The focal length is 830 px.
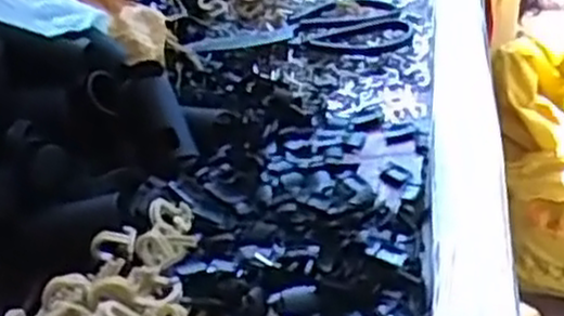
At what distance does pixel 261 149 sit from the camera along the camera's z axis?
582mm

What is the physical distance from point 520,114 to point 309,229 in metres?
0.886

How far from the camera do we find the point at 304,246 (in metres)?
0.457

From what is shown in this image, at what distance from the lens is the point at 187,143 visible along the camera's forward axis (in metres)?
0.557

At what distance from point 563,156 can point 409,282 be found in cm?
84.7

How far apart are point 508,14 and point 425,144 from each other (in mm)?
1061

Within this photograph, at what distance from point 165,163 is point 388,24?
279 millimetres

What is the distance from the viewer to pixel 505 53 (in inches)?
50.92

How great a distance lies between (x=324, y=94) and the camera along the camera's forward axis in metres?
0.650

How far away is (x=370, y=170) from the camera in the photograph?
1.823ft

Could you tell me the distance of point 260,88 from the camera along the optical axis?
0.665 meters

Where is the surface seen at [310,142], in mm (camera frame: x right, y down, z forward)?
(21, -11, 596)

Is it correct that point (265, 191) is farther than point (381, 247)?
Yes

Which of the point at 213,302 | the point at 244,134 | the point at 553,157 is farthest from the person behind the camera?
the point at 553,157

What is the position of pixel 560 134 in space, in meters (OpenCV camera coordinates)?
(0.411, -0.034, 1.211)

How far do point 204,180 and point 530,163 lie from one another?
816 millimetres

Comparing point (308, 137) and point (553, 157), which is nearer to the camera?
point (308, 137)

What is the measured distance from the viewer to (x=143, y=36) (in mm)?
618

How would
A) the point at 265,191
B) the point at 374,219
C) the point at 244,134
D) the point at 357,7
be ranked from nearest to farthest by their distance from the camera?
the point at 374,219 < the point at 265,191 < the point at 244,134 < the point at 357,7

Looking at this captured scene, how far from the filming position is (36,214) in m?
0.501

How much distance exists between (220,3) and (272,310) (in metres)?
0.422

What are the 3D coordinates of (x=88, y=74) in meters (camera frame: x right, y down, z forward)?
(-0.124, -0.054, 0.546)

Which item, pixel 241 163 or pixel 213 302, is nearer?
pixel 213 302
